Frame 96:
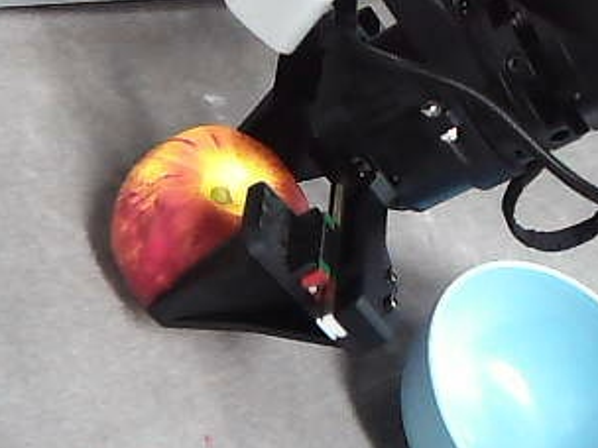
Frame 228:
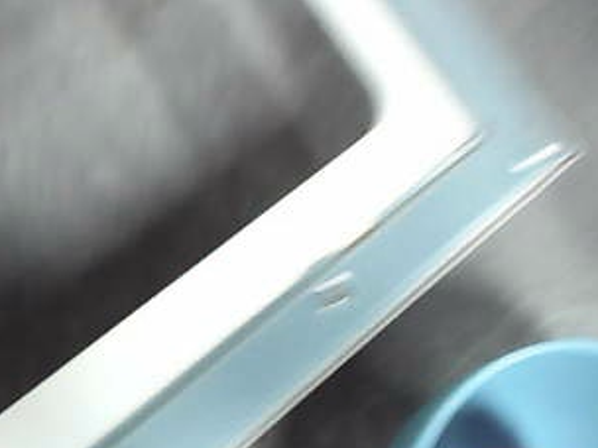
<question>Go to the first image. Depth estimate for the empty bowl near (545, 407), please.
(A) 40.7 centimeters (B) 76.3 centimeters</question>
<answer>A</answer>
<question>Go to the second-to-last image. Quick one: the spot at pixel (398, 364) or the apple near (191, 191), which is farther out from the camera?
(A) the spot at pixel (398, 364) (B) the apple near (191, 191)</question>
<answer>A</answer>
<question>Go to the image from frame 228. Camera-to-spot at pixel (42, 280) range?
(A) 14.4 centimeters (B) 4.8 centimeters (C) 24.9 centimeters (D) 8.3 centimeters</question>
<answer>C</answer>
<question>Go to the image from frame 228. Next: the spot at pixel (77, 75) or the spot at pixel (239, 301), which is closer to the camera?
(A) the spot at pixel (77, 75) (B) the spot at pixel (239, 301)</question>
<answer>B</answer>
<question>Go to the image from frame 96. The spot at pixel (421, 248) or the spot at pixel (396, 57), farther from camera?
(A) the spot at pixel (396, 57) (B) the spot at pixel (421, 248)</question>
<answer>B</answer>
